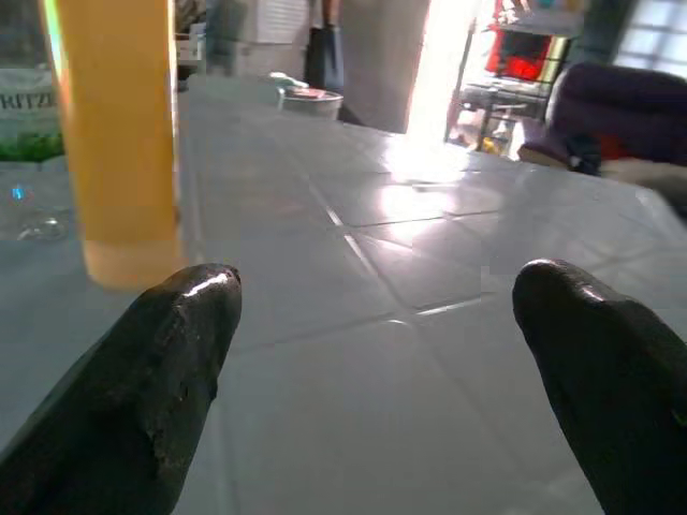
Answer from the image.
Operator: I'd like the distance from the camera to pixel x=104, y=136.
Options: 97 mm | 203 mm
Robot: 203 mm
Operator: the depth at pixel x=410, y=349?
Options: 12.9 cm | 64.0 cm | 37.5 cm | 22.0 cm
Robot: 22.0 cm
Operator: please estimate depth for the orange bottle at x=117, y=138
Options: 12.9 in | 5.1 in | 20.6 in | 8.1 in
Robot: 8.1 in
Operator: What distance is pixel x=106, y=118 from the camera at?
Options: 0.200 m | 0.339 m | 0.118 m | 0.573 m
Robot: 0.200 m
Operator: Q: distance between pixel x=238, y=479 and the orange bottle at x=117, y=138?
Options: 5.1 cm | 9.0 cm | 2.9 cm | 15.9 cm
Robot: 15.9 cm
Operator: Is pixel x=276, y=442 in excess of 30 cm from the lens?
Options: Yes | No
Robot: No
